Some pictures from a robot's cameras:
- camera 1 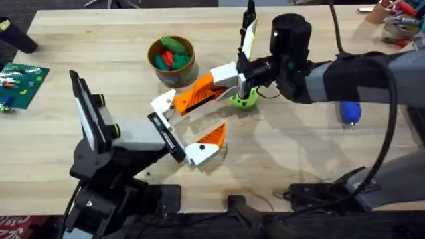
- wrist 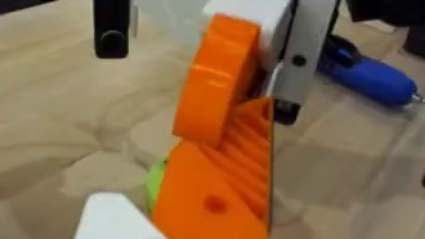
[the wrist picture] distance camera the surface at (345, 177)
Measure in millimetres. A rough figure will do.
448 millimeters
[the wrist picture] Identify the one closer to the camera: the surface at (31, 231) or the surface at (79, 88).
the surface at (31, 231)
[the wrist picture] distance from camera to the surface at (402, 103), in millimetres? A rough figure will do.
559 millimeters
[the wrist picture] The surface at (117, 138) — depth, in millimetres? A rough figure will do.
448 millimeters
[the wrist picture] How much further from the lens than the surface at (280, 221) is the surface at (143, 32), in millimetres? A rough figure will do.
249 millimeters
